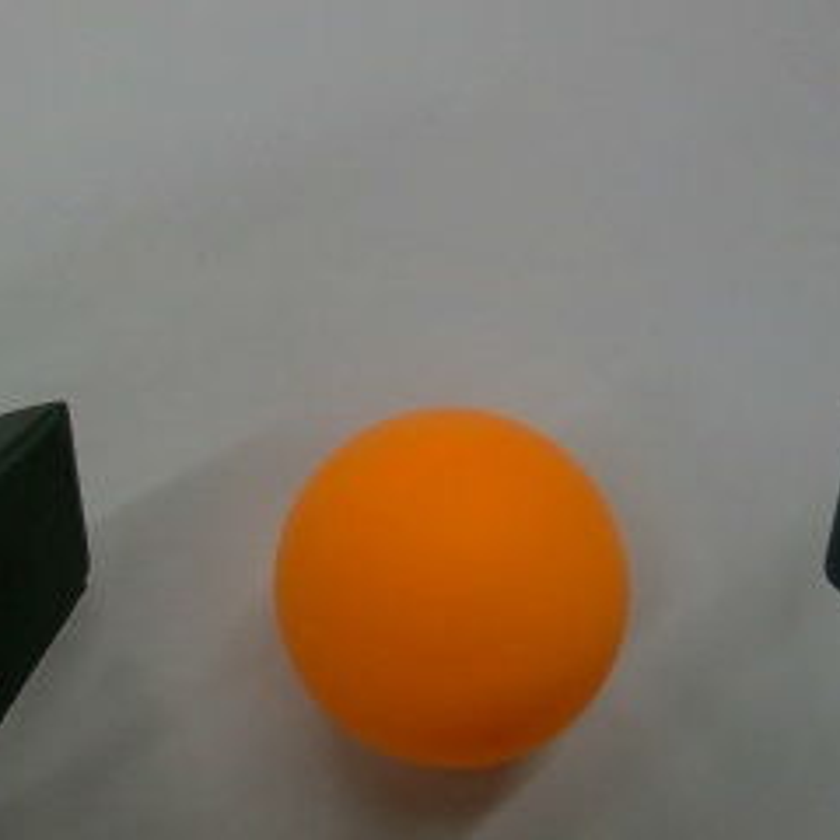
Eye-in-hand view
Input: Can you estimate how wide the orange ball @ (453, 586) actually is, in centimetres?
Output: 3.8 cm
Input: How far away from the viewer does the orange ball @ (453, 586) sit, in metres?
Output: 0.074 m
